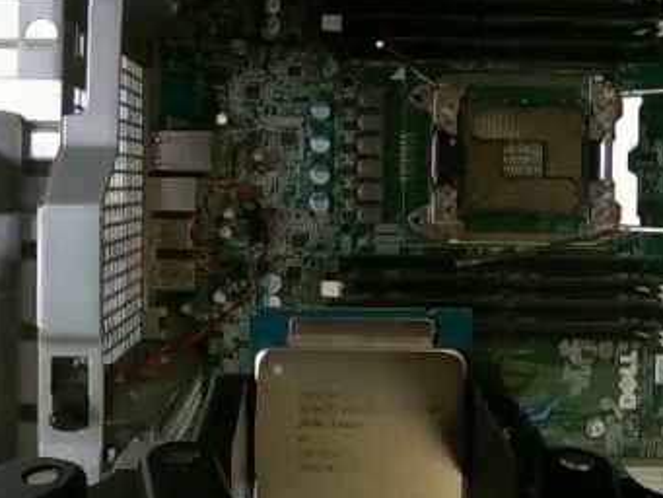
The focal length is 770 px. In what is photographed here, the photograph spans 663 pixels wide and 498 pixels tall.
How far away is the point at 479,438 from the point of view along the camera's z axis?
5.29 inches

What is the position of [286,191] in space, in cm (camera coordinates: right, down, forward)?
(-2.0, -2.6, 34.7)

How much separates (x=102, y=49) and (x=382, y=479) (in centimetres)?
13.9

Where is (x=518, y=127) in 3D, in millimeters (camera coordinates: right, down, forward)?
(84, -55, 345)

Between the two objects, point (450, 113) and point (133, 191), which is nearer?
point (133, 191)

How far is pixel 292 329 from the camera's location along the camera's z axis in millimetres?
145

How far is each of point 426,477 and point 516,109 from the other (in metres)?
0.240

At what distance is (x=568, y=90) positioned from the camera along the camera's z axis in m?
0.346

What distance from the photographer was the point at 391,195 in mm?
348

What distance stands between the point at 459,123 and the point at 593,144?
0.061 meters

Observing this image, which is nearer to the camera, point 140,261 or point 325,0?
point 140,261

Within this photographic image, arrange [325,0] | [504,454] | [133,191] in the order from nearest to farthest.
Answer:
[504,454] → [133,191] → [325,0]

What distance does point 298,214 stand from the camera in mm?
348

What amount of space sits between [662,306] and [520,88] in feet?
0.377

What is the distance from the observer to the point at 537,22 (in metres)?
0.342

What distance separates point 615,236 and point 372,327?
24.3cm

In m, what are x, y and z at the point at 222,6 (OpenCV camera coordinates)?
(-0.050, -0.111, 0.341)

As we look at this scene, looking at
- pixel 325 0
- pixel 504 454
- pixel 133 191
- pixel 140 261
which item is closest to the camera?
pixel 504 454

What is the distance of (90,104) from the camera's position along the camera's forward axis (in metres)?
0.209

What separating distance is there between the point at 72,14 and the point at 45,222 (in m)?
0.060

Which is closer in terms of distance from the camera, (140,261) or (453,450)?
(453,450)

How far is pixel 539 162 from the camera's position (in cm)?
34.7

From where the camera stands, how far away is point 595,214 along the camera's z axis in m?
0.347
